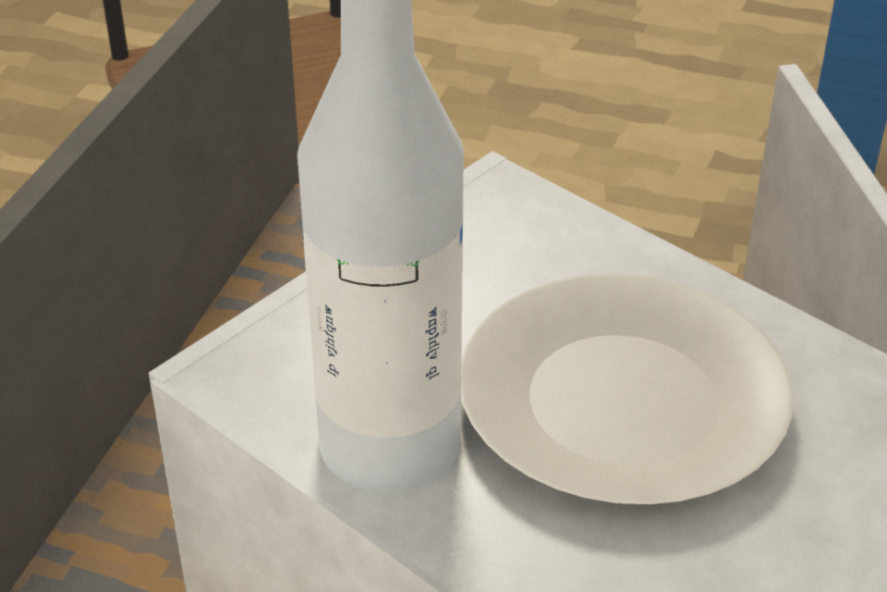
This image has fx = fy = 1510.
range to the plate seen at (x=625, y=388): 84 centimetres.
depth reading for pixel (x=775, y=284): 116 centimetres.
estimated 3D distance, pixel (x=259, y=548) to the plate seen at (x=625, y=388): 23 centimetres.
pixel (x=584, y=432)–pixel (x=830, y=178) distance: 33 centimetres.
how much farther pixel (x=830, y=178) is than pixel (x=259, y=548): 18 centimetres.
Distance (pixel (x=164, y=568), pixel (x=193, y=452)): 29 centimetres.
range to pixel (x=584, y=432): 81 centimetres.
